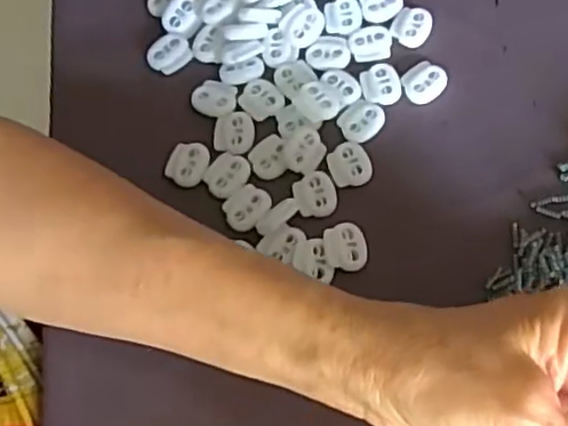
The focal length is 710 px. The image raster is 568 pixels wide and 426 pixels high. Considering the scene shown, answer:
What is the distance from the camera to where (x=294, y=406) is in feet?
0.99

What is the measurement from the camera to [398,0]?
1.181 ft

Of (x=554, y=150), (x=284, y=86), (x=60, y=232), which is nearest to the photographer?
(x=60, y=232)

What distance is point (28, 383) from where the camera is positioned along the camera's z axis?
34.1 cm

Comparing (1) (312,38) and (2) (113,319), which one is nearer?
(2) (113,319)

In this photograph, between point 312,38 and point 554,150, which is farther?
point 312,38

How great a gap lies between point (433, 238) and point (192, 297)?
112 millimetres

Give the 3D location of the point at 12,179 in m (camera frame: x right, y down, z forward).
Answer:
(-0.105, -0.014, 0.299)

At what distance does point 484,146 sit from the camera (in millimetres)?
330

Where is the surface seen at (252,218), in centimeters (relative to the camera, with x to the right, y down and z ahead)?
(-1.3, 0.2, 32.9)

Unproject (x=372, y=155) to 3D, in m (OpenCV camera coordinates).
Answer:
(0.043, -0.028, 0.338)

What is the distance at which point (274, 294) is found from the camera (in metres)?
0.25

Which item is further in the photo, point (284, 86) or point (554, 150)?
point (284, 86)

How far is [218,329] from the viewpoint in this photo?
0.879ft

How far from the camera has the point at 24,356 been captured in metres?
0.35

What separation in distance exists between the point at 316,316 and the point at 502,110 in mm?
158

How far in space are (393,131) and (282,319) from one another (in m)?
0.13

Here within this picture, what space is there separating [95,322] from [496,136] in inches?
7.77

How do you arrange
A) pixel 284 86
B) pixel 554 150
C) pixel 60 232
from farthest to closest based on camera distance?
pixel 284 86
pixel 554 150
pixel 60 232

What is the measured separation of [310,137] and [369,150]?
0.095 feet

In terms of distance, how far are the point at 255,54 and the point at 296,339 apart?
16.7cm

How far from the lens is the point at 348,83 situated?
34.8 cm

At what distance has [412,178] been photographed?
1.084 ft
